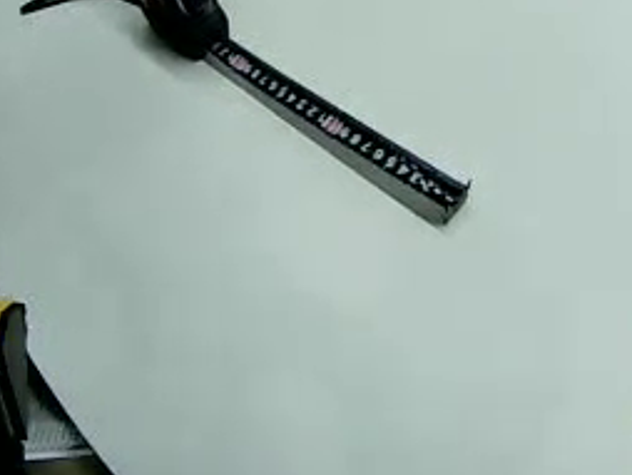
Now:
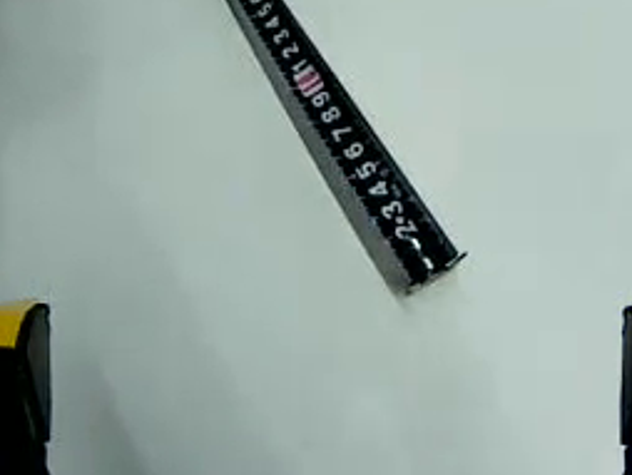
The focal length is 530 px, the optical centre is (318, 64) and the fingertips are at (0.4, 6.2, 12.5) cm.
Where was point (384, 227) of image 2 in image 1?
[417, 188]
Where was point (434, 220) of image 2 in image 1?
[443, 174]
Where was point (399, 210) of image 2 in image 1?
[420, 176]
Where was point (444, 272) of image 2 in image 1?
[462, 200]
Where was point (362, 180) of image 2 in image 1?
[391, 168]
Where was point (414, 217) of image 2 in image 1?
[431, 177]
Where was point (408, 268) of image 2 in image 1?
[441, 205]
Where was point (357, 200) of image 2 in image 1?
[393, 179]
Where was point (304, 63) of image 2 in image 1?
[325, 115]
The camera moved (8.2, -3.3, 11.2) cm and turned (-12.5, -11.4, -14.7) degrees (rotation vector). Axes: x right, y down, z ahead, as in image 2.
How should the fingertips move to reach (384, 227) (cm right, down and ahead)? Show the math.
In image 1: (417, 188)
Lens distortion: small
Without the rotation = (417, 188) rotated by (12.5, 11.4, 14.7) degrees = (504, 109)
Parallax in x = 504 - 384 = 120 px
Pixels from centre = 504 - 318 = 186 px
Depth = (focal length * move right - pixels from centre * move ahead) / parallax = (530 * 8.2 - 186 * 11.2) / 120 = (4346 - 2083.2) / 120 = 2262.8 / 120 = 18.9 cm
Right of the camera: about 2.4 cm
Down from the camera: about 6.1 cm
Offset = (right, down, depth) - fingertips = (2.4, 6.1, 18.9) - (0.4, 6.2, 12.5) = (2.0, -0.1, 6.4) cm
Between the fingers? no
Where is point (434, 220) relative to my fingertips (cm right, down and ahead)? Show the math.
In image 1: (443, 174)
Lens distortion: small
Without the rotation = (443, 174) rotated by (12.5, 11.4, 14.7) degrees = (536, 104)
Parallax in y = 104 - 220 = -116 px
Pixels from centre = 104 - 64 = 40 px
Depth = (focal length * move down - pixels from centre * move ahead) / parallax = (530 * (-3.3) - 40 * 11.2) / (-116) = (-1749 - 448) / (-116) = -2197 / (-116) = 18.9 cm
Right of the camera: about 4.3 cm
Down from the camera: about 5.9 cm
Offset = (right, down, depth) - fingertips = (4.3, 5.9, 18.9) - (0.4, 6.2, 12.5) = (3.9, -0.3, 6.4) cm
Between the fingers? no
